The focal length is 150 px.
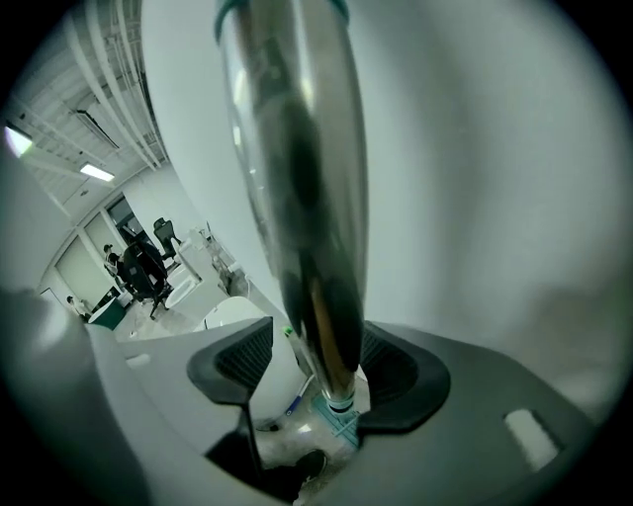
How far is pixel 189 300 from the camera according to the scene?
97.5 cm

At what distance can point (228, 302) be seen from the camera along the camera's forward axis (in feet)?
1.730

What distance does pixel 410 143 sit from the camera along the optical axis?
0.048 meters

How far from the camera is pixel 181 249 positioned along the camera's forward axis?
2.888ft

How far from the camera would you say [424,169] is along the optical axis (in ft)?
0.167

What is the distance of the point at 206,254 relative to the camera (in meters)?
1.056

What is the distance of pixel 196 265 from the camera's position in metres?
0.982
